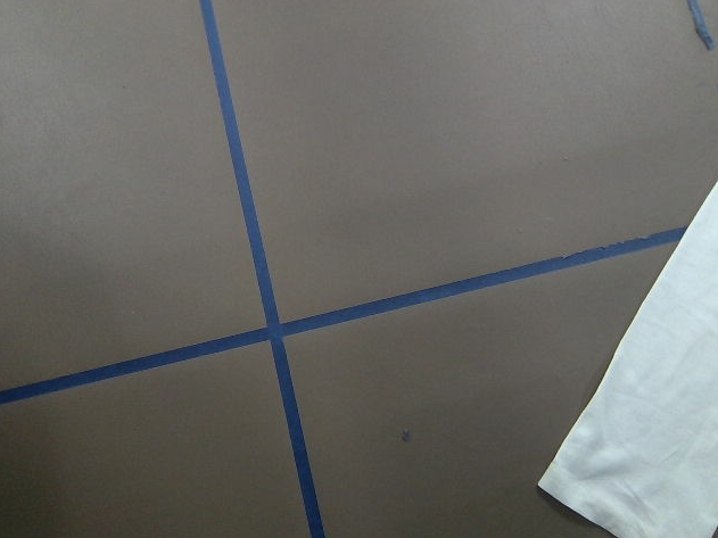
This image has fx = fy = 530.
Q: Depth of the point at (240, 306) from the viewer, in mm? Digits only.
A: 414
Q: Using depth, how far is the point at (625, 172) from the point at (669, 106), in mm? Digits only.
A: 70
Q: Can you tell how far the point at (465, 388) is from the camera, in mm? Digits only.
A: 400
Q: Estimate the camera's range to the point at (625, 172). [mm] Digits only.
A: 425
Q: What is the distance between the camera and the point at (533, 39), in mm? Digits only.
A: 446
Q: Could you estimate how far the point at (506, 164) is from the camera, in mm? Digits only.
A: 428
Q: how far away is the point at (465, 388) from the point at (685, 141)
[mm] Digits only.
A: 269
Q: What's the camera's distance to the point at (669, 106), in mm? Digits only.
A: 433
